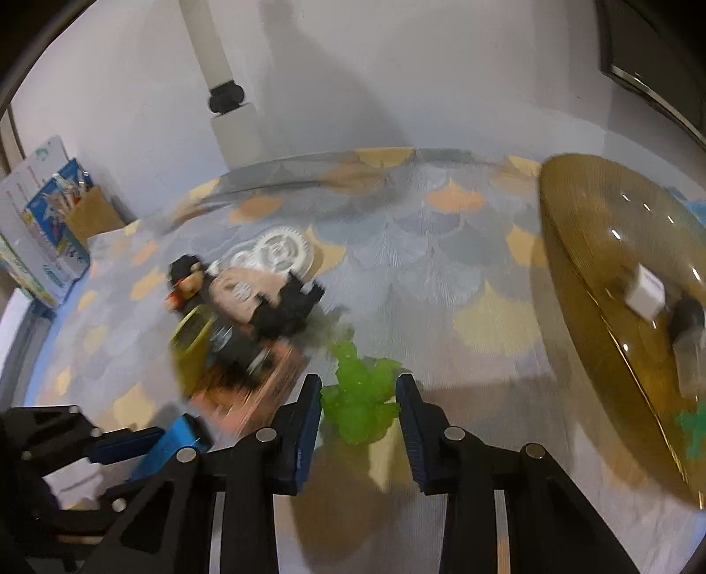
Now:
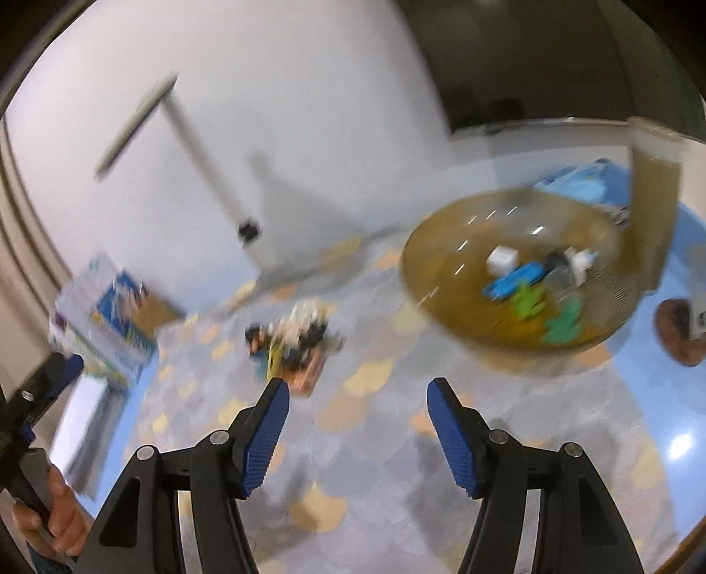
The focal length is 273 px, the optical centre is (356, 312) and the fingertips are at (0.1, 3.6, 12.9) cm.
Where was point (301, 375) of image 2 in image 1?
[246, 400]
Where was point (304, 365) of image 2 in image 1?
[256, 380]
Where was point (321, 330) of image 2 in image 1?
[308, 300]
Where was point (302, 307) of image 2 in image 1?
[279, 240]
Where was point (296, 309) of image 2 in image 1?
[266, 240]
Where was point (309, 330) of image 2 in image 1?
[282, 294]
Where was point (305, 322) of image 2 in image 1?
[276, 274]
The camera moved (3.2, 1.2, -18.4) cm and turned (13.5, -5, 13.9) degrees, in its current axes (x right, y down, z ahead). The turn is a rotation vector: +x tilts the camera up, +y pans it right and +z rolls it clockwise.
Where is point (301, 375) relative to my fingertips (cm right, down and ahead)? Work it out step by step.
In image 1: (246, 400)
Lens distortion: small
Corrected for the turn = (246, 400) rotated by (-13.5, 5, -13.9) degrees = (296, 498)
Shift in y = 498 - 375 = 123 px
Pixels from centre = 498 - 312 = 186 px
Depth = (focal length * move down - pixels from centre * move ahead) / shift = (273 * 1.2 - 186 * (-18.4)) / 123 = (327.6 - (-3422.4)) / 123 = 3750 / 123 = 30.5 cm
Right of the camera ~ -6.3 cm
Down from the camera ~ 7.3 cm
From the fingertips = (right, down, depth) - fingertips = (-6.3, 7.3, 30.5) - (0.1, 3.6, 12.9) = (-6.4, 3.7, 17.6) cm
Is that point where the fingertips would close? no
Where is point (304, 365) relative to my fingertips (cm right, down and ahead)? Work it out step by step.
In image 1: (256, 380)
Lens distortion: small
Corrected for the turn = (256, 380) rotated by (-13.5, 5, -13.9) degrees = (302, 472)
Shift in y = 472 - 365 = 107 px
Pixels from centre = 472 - 312 = 160 px
Depth = (focal length * move down - pixels from centre * move ahead) / shift = (273 * 1.2 - 160 * (-18.4)) / 107 = (327.6 - (-2944)) / 107 = 3271.6 / 107 = 30.6 cm
Right of the camera ~ -5.9 cm
Down from the camera ~ 6.1 cm
From the fingertips = (right, down, depth) - fingertips = (-5.9, 6.1, 30.6) - (0.1, 3.6, 12.9) = (-6.0, 2.5, 17.7) cm
Is that point where the fingertips would close? no
